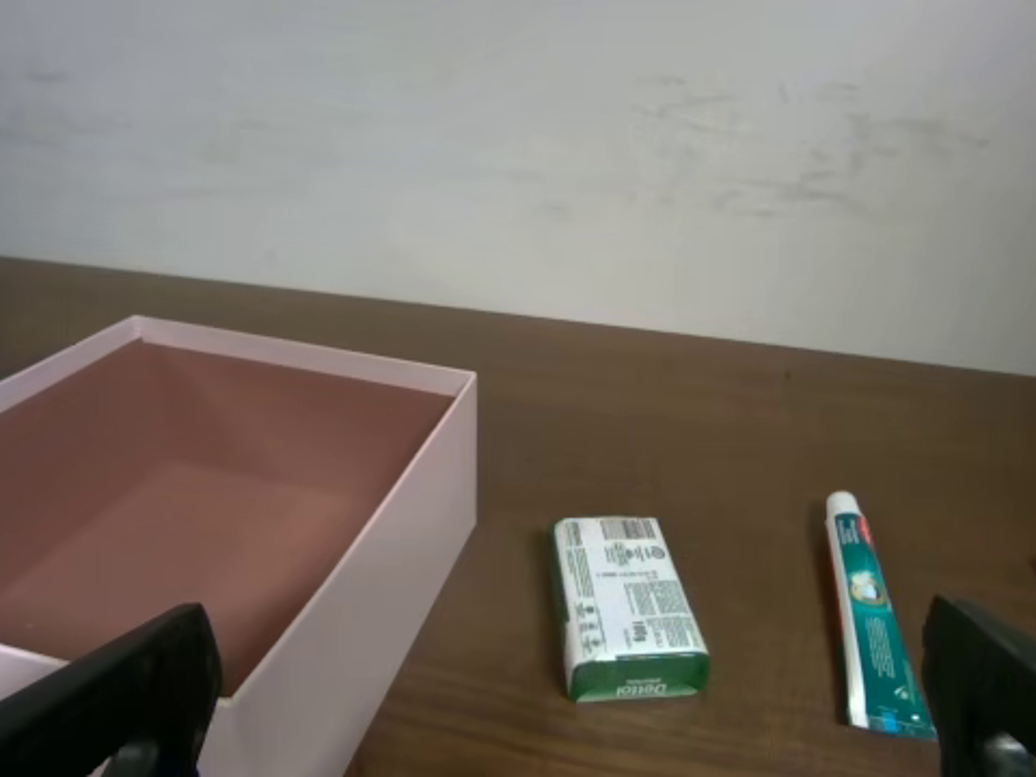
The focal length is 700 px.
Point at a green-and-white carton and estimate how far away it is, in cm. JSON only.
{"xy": [633, 639], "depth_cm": 28.1}
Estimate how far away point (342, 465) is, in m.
0.388
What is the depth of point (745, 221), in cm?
57.7
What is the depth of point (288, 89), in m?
0.579
